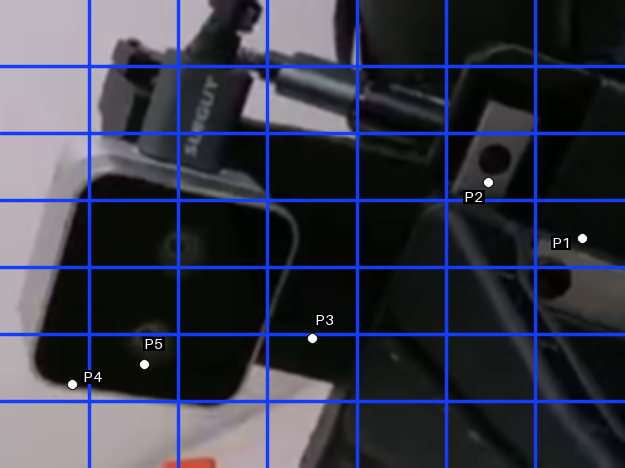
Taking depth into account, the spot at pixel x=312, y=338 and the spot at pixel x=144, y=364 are 3.9 centimeters apart.
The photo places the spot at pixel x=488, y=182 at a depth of 16.3 centimeters.
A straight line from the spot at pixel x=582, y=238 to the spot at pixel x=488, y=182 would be 1.9 centimeters long.
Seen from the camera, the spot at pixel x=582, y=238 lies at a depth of 15.7 centimeters.
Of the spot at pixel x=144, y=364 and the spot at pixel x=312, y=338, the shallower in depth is the spot at pixel x=144, y=364.
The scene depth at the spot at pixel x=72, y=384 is 14.7 centimeters.
